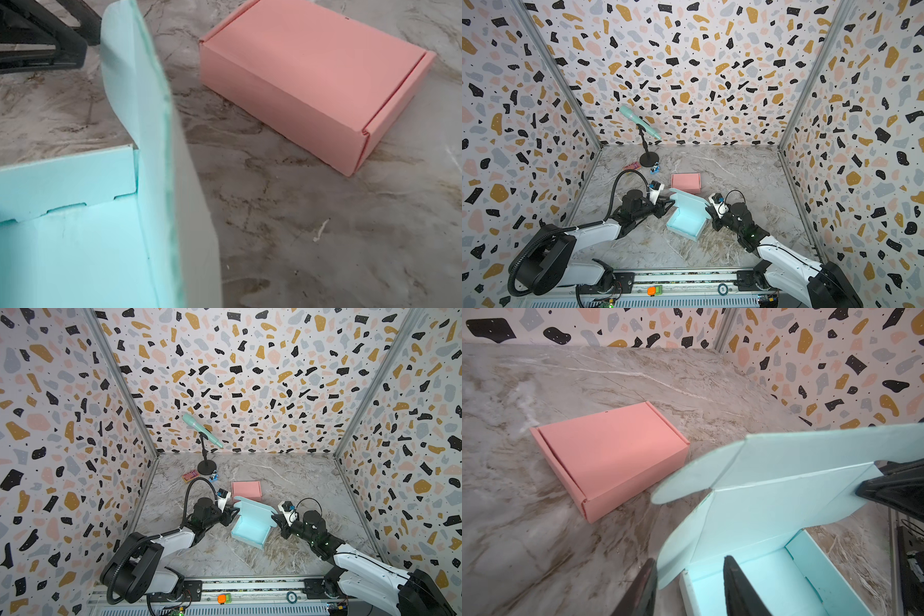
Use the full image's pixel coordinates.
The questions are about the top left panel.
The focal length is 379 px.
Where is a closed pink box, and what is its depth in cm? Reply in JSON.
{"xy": [311, 71], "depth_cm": 28.2}
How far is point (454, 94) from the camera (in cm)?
31.0
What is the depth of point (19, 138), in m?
0.322
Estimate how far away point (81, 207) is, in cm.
26.4
